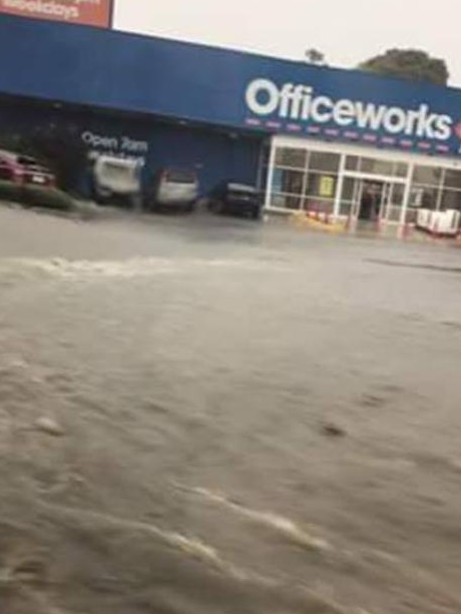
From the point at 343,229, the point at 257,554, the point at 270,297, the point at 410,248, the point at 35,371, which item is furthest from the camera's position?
the point at 343,229

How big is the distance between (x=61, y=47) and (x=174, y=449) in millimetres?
39874

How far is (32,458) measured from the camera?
18.4 feet

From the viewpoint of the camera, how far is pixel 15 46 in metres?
43.5

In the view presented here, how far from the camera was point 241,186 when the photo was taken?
1709 inches

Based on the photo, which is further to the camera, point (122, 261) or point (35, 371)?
point (122, 261)

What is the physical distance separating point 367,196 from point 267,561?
143 feet

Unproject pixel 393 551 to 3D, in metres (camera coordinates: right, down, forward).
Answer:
(0.71, 1.06, 4.66)

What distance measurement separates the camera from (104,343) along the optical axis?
31.1ft

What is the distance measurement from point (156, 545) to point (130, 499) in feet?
1.97

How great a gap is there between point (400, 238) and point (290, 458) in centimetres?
3298

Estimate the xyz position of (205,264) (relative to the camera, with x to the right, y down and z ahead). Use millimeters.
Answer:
(-426, -731, 18543)

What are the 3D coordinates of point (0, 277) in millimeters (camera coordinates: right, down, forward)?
(-2945, -372, 13704)

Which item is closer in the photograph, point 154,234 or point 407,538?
point 407,538

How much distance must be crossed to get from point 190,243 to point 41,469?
18958 millimetres

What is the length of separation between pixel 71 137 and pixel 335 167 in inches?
454

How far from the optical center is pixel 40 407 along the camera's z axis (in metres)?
6.81

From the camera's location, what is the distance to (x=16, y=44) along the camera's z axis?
143 ft

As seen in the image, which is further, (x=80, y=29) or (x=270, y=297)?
(x=80, y=29)

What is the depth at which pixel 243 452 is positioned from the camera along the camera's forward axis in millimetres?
6060

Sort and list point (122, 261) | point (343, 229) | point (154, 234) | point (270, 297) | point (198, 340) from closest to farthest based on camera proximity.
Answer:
1. point (198, 340)
2. point (270, 297)
3. point (122, 261)
4. point (154, 234)
5. point (343, 229)

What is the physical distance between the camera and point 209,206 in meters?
44.0

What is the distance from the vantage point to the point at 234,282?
1554cm
